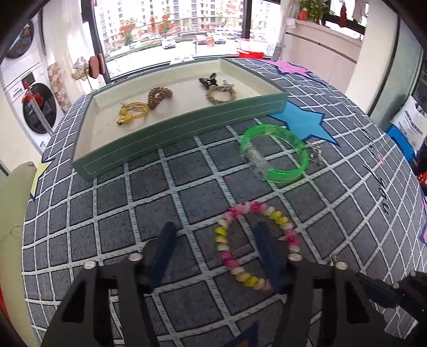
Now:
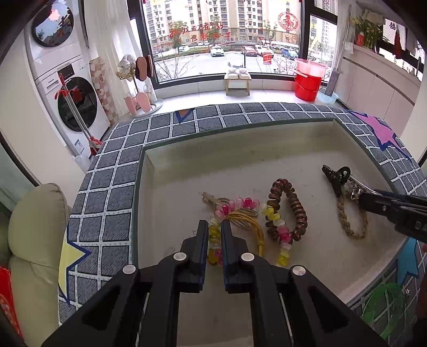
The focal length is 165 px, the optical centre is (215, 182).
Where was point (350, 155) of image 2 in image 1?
[232, 75]
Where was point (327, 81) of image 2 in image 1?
[270, 55]
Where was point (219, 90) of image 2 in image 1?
hidden
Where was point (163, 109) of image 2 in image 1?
hidden
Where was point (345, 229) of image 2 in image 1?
[211, 101]
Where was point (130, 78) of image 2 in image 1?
[84, 78]
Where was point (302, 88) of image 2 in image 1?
hidden
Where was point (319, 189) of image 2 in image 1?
[195, 90]
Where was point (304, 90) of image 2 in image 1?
hidden
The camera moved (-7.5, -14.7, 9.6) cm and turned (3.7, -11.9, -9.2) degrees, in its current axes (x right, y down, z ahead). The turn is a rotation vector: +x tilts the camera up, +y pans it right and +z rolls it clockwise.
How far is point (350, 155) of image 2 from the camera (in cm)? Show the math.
Same point in image 1: (232, 75)
Lens distortion: too large to triangulate
Estimated depth ≈ 18.5 cm
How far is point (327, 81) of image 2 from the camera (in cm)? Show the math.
Same point in image 1: (270, 55)
Lens distortion: too large to triangulate
Estimated depth ≈ 138.7 cm
